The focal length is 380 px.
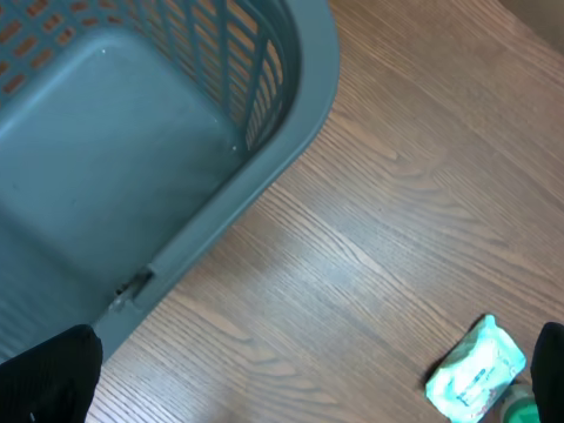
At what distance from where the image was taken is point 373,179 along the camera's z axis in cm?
46.7

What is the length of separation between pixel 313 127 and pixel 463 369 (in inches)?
15.42

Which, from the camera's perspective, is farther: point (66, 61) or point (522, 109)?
point (522, 109)

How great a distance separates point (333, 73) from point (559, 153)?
0.456 meters

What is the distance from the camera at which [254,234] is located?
455mm

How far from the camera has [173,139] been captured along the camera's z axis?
1.472ft

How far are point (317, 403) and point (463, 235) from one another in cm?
27.3

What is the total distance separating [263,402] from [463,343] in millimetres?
252

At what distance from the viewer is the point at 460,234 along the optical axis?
0.469 metres

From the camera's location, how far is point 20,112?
0.439 m

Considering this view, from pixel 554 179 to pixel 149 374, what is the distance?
0.560 m

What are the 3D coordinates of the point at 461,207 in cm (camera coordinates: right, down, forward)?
(22.8, -0.5, 47.1)

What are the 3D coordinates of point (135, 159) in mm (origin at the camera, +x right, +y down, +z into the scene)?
(-166, -60, 445)

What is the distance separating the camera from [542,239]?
0.475 m

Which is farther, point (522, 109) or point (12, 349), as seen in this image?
point (522, 109)

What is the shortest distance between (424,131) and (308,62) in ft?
1.104

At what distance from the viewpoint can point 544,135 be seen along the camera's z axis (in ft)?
1.588

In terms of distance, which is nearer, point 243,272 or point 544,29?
point 243,272

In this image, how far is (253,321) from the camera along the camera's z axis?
44.9cm

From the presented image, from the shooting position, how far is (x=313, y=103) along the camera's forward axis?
0.185 m

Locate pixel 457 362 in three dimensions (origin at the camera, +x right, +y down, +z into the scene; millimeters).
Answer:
(209, 180, 438)
